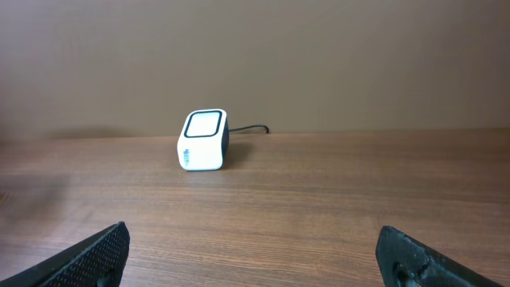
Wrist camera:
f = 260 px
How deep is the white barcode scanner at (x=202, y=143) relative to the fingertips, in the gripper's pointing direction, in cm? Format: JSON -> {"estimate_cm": 37.8}
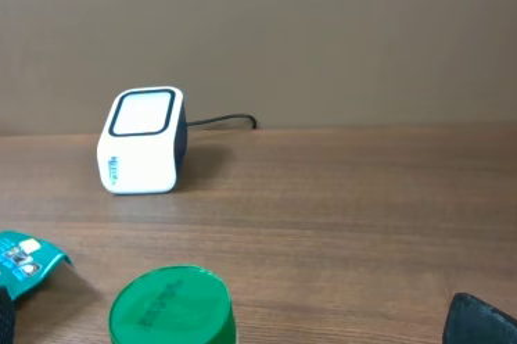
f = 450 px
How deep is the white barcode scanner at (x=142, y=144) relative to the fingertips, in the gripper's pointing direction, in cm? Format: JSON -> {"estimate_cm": 38.1}
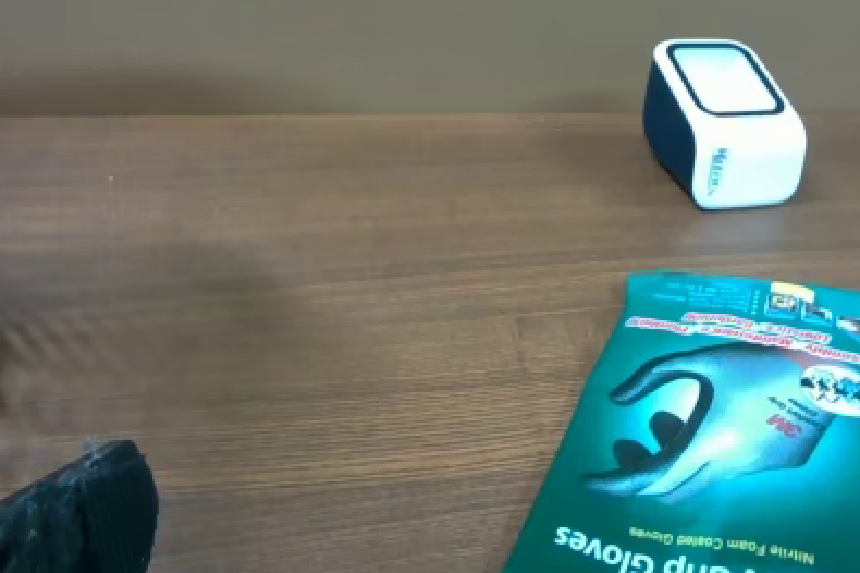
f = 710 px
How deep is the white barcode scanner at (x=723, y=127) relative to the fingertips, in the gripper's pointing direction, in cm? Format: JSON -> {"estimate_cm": 39.0}
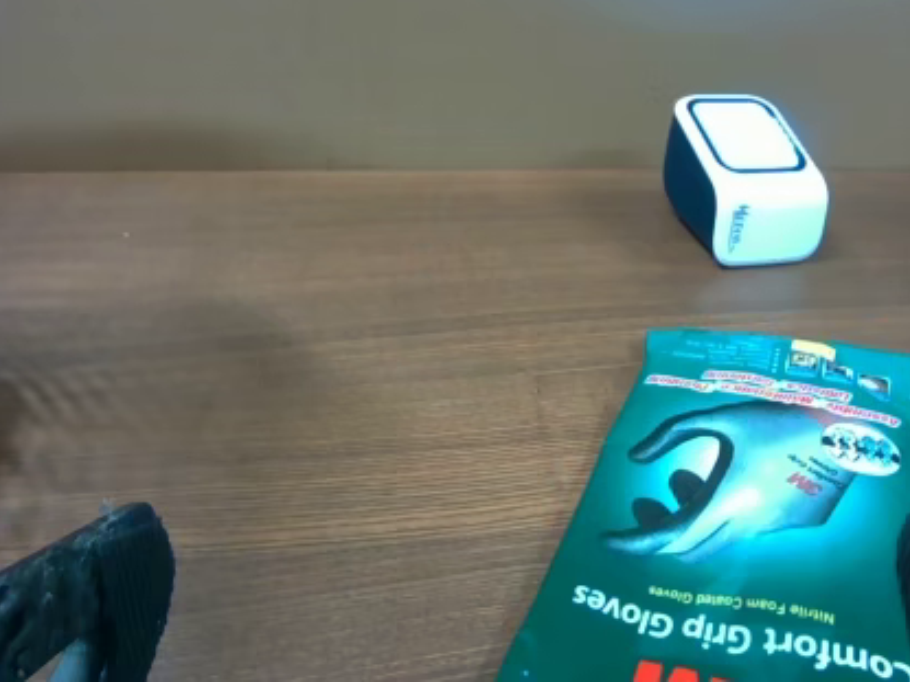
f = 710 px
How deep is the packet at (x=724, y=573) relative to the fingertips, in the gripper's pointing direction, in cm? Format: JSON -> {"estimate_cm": 11.5}
